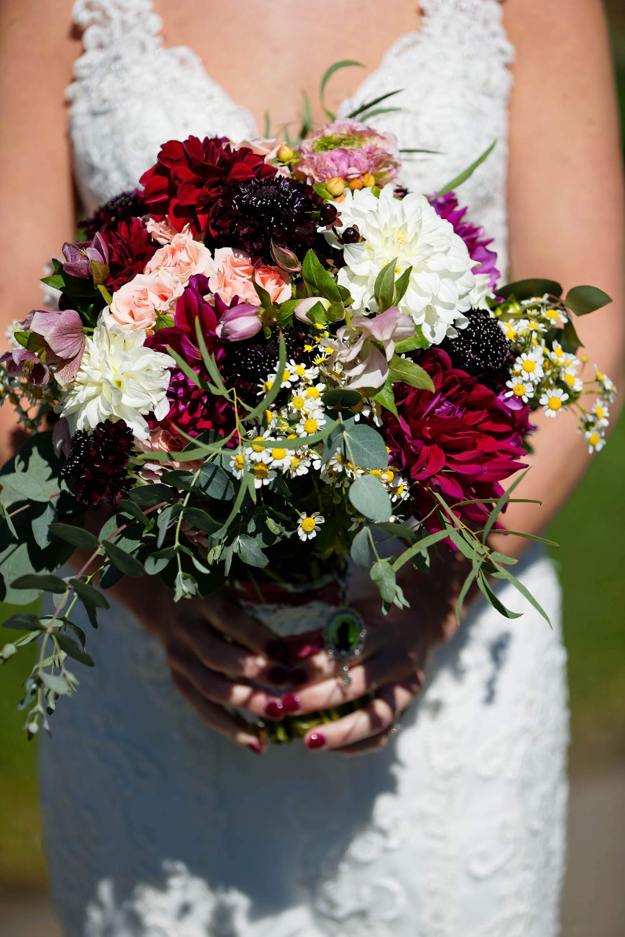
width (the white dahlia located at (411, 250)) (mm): 98
